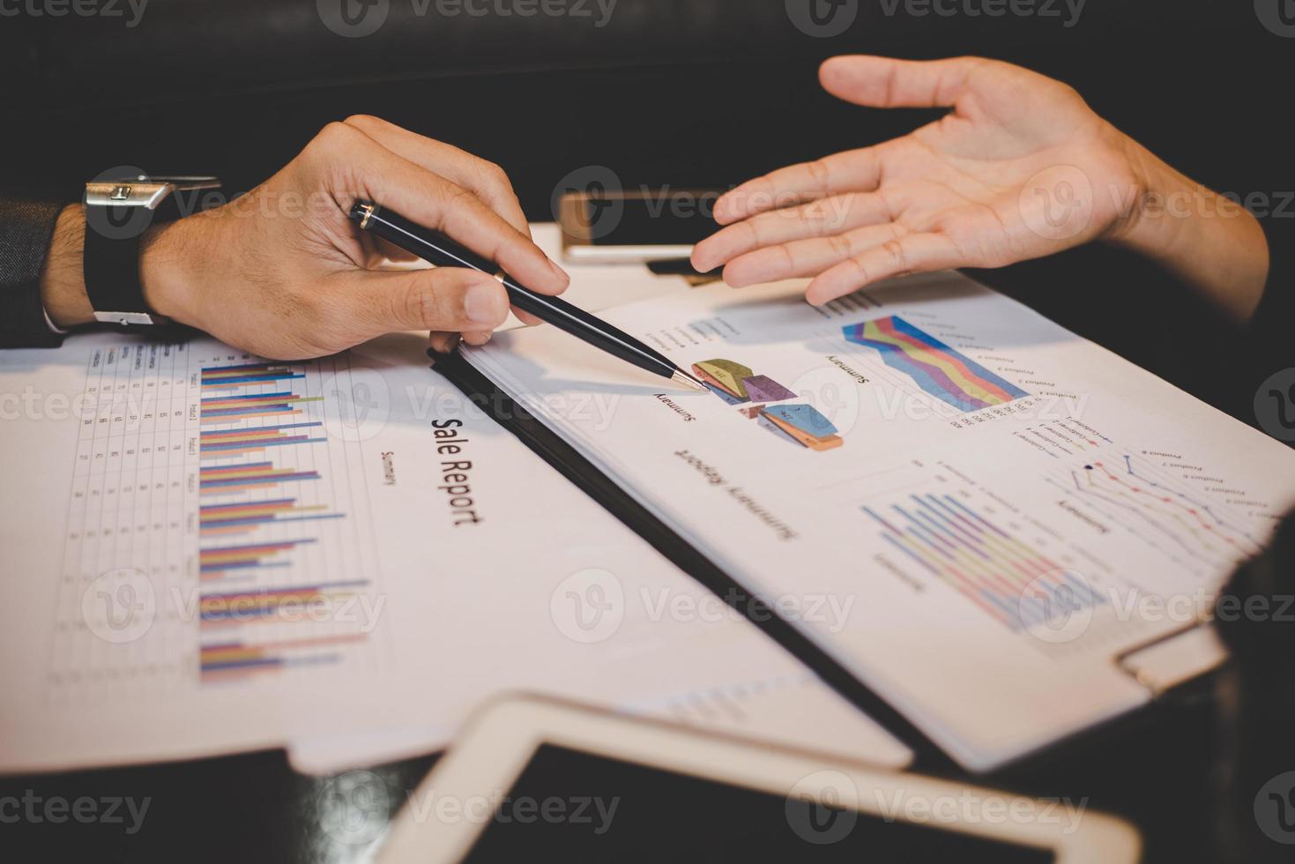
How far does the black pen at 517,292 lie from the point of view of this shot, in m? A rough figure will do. About 0.41 m.
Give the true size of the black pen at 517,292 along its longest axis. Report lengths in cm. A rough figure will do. About 14 cm.
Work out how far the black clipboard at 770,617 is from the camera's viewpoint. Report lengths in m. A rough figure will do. About 0.33 m.
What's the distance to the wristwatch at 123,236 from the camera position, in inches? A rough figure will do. About 17 in.
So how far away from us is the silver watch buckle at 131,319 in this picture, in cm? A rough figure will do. About 43 cm.
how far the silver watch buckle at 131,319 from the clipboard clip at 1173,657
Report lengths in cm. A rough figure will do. About 37 cm.
